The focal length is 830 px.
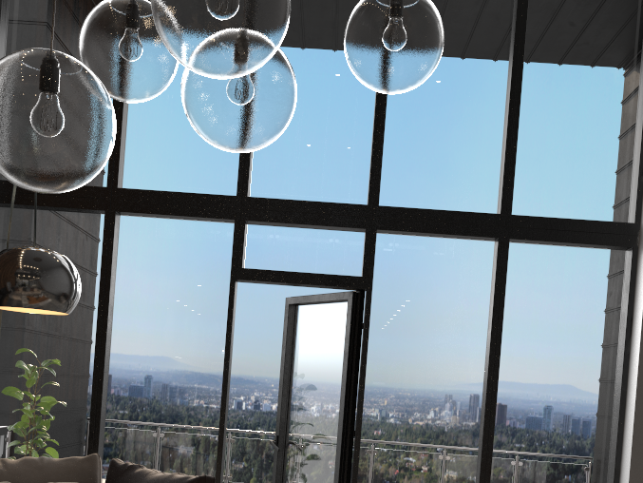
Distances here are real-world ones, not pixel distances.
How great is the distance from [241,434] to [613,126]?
18.3m

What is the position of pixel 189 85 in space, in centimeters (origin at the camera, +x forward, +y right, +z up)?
(173, -26, 30)

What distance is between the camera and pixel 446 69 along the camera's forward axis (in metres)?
5.80

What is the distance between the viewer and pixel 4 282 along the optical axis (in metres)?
2.70

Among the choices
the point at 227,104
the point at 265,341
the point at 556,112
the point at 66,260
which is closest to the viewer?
the point at 227,104

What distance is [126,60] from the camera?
2.01 meters

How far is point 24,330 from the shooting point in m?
5.52

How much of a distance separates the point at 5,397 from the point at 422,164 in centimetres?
319

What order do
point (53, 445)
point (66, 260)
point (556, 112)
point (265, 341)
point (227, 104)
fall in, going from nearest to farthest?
point (227, 104), point (66, 260), point (53, 445), point (556, 112), point (265, 341)

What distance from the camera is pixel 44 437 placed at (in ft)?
17.7

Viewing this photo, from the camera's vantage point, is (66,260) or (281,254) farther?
(281,254)

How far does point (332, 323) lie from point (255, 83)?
4.13 meters

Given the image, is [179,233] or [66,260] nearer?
[66,260]

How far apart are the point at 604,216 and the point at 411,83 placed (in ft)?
12.9

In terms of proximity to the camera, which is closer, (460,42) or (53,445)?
(53,445)

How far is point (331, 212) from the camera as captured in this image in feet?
18.1

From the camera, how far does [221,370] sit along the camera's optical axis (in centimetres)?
546

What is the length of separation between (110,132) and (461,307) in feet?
14.1

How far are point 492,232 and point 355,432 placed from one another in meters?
1.56

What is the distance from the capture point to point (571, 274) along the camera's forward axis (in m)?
5.56

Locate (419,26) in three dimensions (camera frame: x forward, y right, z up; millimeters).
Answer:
(1995, 218, 471)

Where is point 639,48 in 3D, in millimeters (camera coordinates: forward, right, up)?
(5816, 2068, 1225)

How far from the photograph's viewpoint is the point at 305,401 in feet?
19.2
